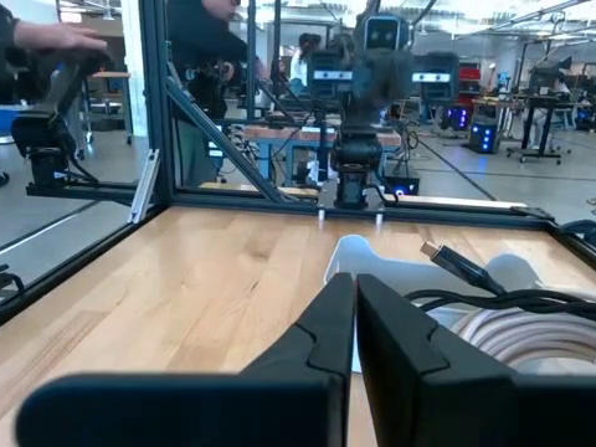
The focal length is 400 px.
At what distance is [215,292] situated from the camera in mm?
489

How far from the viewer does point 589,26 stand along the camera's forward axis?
13.050 ft

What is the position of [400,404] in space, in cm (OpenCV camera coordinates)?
(1.8, 3.2, 7.1)

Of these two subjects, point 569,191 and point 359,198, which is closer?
point 359,198

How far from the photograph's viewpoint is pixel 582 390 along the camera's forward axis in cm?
3.4

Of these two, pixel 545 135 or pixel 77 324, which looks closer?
pixel 77 324

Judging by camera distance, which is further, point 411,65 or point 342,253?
point 411,65

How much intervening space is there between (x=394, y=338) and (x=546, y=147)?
556.5 centimetres

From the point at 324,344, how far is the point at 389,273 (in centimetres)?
39.6

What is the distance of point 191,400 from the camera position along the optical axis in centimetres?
3.5

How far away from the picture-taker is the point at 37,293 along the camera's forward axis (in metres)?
0.481

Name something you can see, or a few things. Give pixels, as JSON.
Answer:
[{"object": "black cable", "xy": [519, 302]}]

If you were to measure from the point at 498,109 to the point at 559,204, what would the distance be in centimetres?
153.1

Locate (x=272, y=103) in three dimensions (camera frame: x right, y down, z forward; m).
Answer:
(-0.137, -0.663, 2.241)

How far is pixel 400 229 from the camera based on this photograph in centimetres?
71.5

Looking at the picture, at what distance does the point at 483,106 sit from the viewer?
4483 mm

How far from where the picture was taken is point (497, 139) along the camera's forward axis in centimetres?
450.9

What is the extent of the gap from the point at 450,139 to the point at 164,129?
4508 mm
